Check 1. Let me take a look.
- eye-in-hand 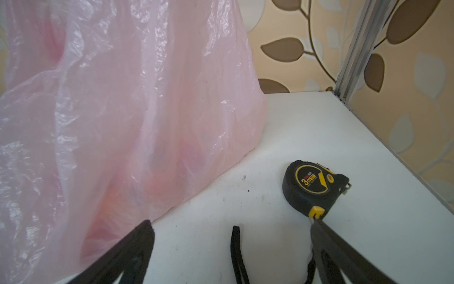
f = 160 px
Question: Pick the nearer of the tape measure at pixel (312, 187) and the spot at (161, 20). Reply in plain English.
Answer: The spot at (161, 20) is in front.

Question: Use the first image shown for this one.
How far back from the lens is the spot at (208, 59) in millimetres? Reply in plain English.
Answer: That's 148 millimeters.

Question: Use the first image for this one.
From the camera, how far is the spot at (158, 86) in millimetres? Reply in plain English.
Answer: Estimated at 127 millimeters.

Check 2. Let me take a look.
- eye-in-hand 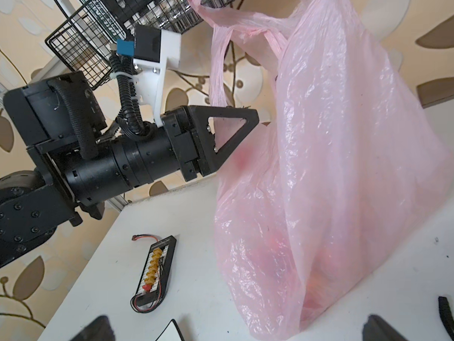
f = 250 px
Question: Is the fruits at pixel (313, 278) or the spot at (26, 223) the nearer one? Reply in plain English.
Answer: The spot at (26, 223), I think.

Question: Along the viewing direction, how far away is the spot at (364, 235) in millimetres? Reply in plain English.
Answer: Close to 279 millimeters.

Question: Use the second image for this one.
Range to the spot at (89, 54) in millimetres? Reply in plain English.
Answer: Roughly 446 millimeters from the viewpoint.

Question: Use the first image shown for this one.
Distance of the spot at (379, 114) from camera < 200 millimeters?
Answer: no

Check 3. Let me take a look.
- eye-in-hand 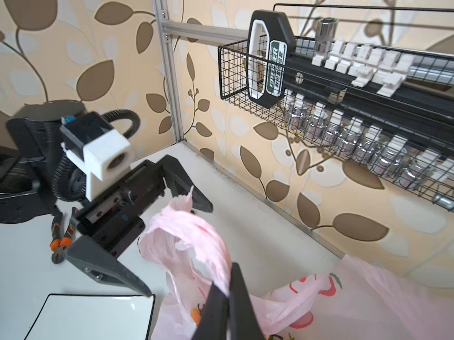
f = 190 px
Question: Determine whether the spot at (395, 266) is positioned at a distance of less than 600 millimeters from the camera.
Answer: yes

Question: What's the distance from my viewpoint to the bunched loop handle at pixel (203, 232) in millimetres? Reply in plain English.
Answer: 97 millimeters or so.

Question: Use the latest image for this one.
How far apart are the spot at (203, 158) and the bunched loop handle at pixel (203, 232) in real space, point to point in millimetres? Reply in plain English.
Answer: They're about 697 millimeters apart.

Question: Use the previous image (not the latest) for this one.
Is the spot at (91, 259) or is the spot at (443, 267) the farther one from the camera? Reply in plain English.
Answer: Looks like the spot at (91, 259).

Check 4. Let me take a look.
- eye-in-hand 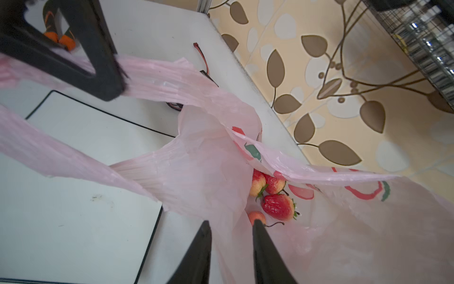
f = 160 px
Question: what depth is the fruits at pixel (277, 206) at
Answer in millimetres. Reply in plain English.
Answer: The fruits at pixel (277, 206) sits about 332 millimeters away.

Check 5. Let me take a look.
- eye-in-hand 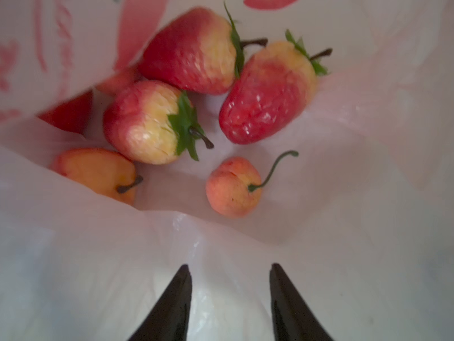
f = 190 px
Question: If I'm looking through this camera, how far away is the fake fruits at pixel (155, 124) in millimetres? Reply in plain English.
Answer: It's about 124 millimeters away.

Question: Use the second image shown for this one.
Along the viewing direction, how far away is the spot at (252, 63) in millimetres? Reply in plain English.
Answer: Maybe 529 millimeters.

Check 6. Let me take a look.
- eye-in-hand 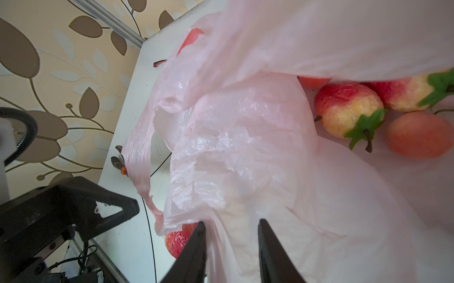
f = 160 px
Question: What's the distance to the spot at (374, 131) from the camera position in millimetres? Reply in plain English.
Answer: 168 millimeters, roughly.

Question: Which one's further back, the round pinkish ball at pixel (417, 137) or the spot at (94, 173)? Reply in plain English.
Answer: the spot at (94, 173)

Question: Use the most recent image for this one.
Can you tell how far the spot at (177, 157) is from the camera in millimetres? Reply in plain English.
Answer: Close to 148 millimeters.

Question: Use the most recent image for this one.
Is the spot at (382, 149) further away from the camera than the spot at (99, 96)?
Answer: no

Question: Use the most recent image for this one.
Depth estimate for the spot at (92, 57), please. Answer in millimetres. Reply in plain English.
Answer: That's 611 millimeters.

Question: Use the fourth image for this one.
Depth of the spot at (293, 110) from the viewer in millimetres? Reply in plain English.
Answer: Approximately 563 millimeters.

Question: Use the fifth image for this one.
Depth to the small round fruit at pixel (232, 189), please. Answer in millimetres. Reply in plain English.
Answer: 137 millimeters, roughly.

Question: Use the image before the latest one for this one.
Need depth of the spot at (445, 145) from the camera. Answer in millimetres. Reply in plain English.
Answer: About 159 millimeters.

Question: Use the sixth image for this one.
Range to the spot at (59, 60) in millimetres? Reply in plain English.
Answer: It's roughly 541 millimeters from the lens.

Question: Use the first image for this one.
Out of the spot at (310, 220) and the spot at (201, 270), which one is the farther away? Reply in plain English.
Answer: The spot at (310, 220), by depth.

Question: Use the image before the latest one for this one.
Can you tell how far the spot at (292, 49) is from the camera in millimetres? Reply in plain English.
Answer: The spot at (292, 49) sits about 127 millimeters away.

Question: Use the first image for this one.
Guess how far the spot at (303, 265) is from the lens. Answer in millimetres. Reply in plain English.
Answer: Its depth is about 157 millimeters.

